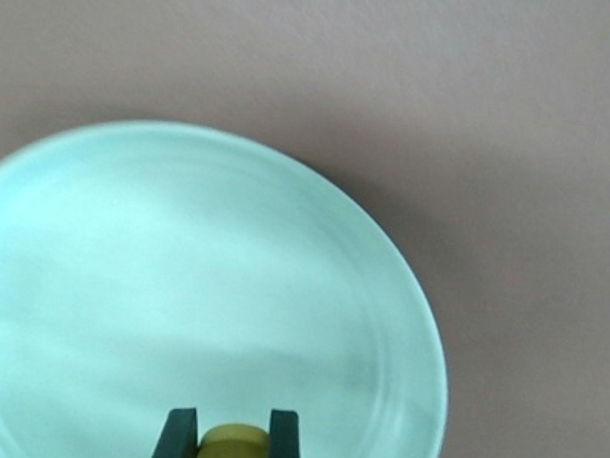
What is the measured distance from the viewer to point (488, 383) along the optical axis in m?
0.232

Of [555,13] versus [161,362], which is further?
[161,362]

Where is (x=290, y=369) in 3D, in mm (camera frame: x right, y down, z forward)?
(-6, 55, 231)

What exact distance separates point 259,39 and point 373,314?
0.346 feet

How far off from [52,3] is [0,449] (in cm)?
17.8

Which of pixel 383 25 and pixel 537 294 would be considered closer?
pixel 383 25

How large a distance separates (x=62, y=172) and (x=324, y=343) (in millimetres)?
114

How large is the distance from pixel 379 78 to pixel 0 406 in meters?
0.198

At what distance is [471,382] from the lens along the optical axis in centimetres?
23.2

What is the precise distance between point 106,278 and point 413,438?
0.130m

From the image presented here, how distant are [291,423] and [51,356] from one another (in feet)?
0.432

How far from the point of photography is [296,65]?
20.3 cm

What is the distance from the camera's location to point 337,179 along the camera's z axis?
0.214 m

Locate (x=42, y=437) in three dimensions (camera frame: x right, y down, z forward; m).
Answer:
(-0.111, 0.088, 0.243)

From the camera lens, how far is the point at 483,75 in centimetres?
20.1

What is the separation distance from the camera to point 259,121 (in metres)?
0.209

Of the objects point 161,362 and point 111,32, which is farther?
point 161,362

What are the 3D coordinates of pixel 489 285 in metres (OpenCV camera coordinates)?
(0.068, 0.021, 0.221)

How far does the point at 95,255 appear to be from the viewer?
221mm

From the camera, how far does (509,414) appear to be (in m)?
0.235

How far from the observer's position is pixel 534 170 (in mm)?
209
